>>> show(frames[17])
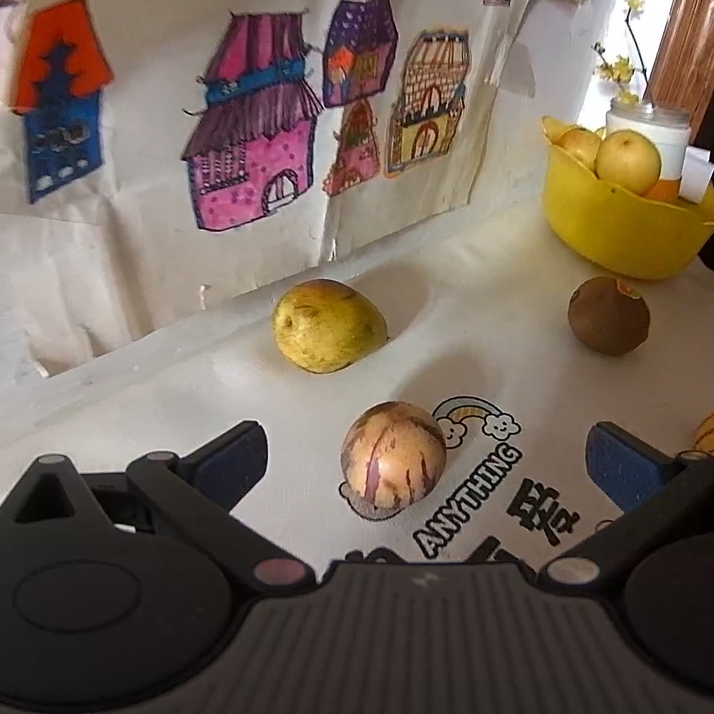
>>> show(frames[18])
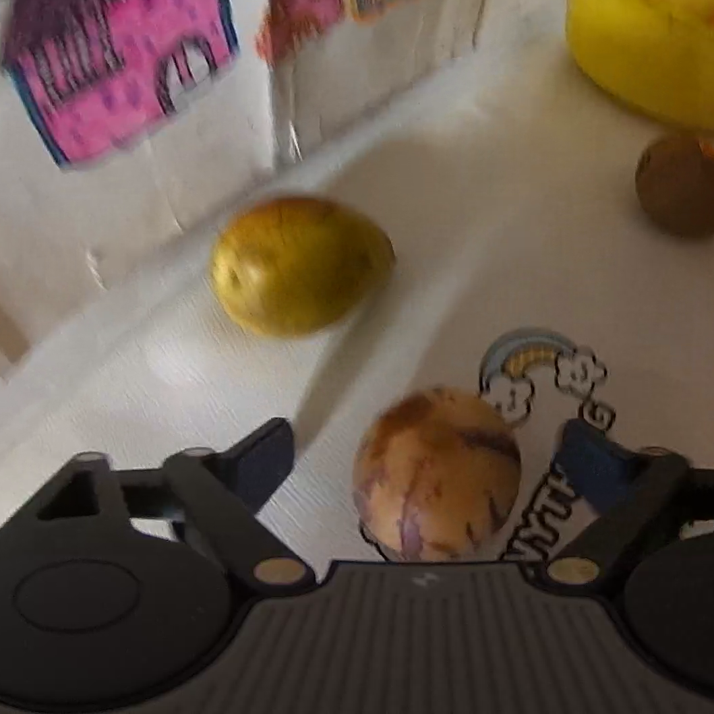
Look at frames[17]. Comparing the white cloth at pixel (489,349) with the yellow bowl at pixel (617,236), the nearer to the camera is the white cloth.
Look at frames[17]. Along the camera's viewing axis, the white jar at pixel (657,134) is 38.4 centimetres out.
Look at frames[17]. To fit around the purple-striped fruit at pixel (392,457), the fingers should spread 5.1 centimetres.
